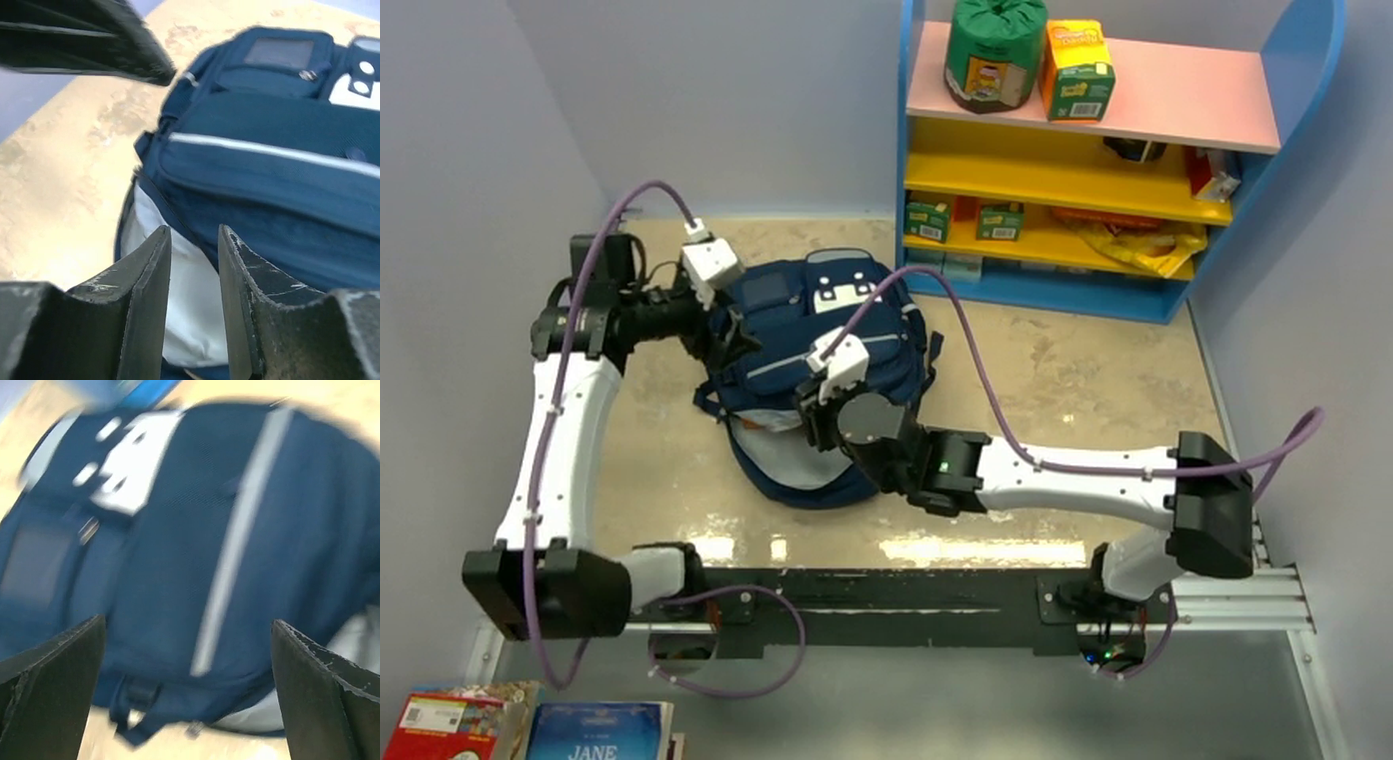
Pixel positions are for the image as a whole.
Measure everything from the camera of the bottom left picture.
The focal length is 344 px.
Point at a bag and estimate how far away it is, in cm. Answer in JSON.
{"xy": [182, 537], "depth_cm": 29.1}
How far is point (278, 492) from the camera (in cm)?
26.4
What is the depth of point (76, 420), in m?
0.40
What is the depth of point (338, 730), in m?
0.08
